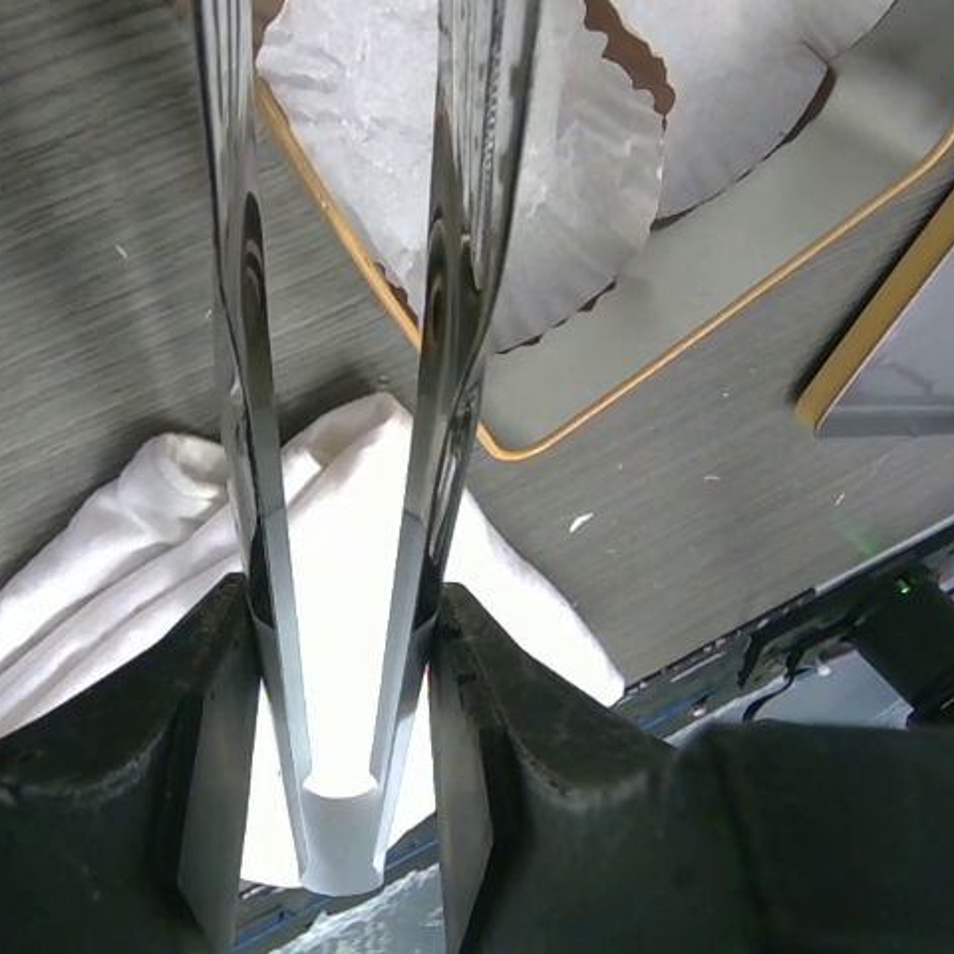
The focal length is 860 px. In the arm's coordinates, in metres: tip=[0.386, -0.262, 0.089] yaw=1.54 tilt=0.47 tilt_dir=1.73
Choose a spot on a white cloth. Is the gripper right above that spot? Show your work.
White cloth: pixel (90, 605)
Where the gripper would land: (203, 368)
Gap right in the image: about -0.039 m
Gap up in the image: about -0.057 m
Image right, in the arm's axes = (cos(yaw), sin(yaw)) = (cos(1.54), sin(1.54)) = (0.031, 1.000)
Image up, in the arm's axes = (-sin(yaw), cos(yaw)) = (-1.000, 0.031)
Move = gap right * image right + gap up * image up = -0.039 * (0.031, 1.000) + (-0.057) * (-1.000, 0.031) = (0.056, -0.041) m
Target = tip + move = (0.386, -0.262) + (0.056, -0.041) = (0.442, -0.303) m
Length of the move = sqrt(0.056^2 + (-0.041)^2) = 0.069 m
Lined up (within 0.02 m)? 0.069 >= 0.02, so no
